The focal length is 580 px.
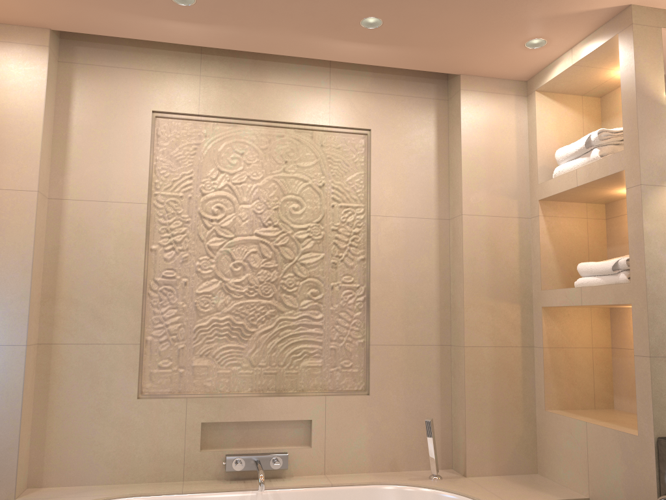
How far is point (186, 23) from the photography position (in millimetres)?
2447

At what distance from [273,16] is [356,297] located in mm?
1336

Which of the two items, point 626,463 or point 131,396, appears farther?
point 131,396

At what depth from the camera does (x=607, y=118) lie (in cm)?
293

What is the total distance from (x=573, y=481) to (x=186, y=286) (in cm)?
192

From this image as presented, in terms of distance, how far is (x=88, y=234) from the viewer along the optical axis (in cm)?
259

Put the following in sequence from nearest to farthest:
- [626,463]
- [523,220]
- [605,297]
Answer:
[626,463] → [605,297] → [523,220]

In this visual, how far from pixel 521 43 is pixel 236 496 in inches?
92.1

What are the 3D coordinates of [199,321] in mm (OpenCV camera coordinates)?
(-620, 331, 2677)

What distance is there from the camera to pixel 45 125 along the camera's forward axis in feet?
8.15

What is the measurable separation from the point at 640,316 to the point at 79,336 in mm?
2298

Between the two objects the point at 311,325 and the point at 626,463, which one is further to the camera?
the point at 311,325

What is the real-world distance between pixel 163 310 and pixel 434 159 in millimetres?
1544

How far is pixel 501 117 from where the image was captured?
9.65ft

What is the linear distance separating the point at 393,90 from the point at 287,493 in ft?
6.60

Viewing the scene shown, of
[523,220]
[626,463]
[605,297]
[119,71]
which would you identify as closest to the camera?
[626,463]

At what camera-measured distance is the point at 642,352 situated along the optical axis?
2.13m

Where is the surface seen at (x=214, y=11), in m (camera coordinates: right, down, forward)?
(-0.48, -0.97, 2.35)

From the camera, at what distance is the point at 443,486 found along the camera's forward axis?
8.33 ft

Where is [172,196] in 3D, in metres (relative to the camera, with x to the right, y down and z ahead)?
(-0.76, -0.25, 2.71)

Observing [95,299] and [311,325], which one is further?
[311,325]

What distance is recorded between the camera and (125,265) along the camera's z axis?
2.61m

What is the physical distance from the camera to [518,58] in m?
2.73
